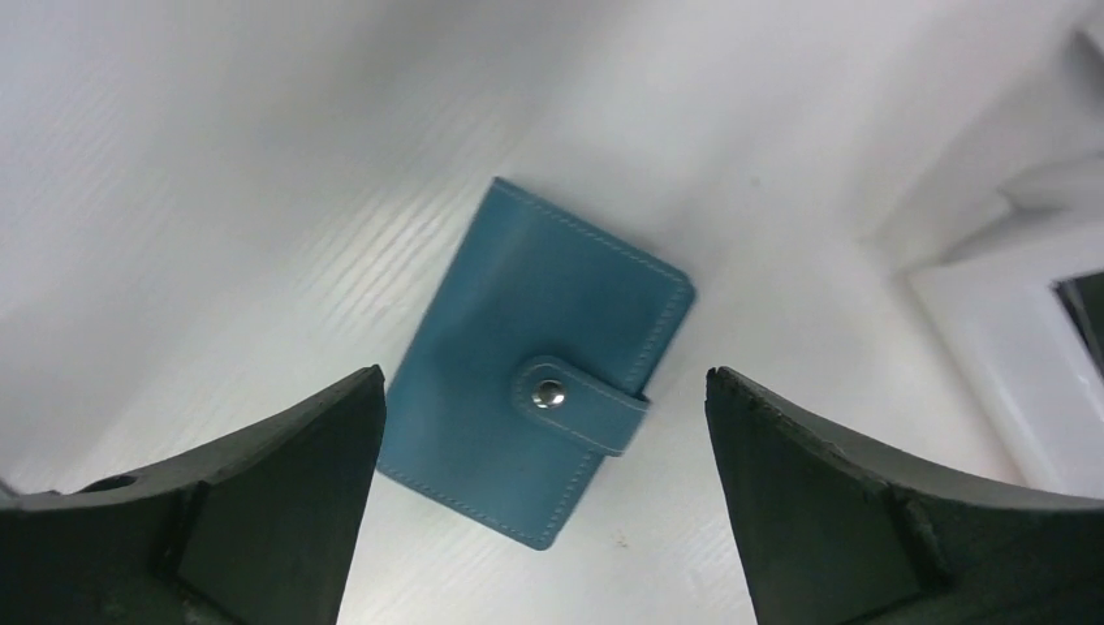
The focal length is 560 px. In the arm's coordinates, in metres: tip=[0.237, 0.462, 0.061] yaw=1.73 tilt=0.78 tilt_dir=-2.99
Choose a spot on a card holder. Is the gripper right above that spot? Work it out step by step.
Card holder: at (534, 436)
Spot straight below the gripper: (544, 358)
Gap right in the image ≈ -0.003 m
Gap up in the image ≈ -0.026 m
Image right, in the arm's axes = (cos(yaw), sin(yaw)) = (cos(1.73), sin(1.73)) = (-0.159, 0.987)
Image up, in the arm's axes = (-sin(yaw), cos(yaw)) = (-0.987, -0.159)
Move = gap right × image right + gap up × image up = -0.003 × (-0.159, 0.987) + (-0.026) × (-0.987, -0.159) = (0.026, 0.001) m
Goal = tip + move = (0.237, 0.462) + (0.026, 0.001) = (0.263, 0.463) m
Distance to move = √(0.026² + 0.001²) = 0.026 m
Lined up (within 0.02 m)? 0.026 ≥ 0.02, so no
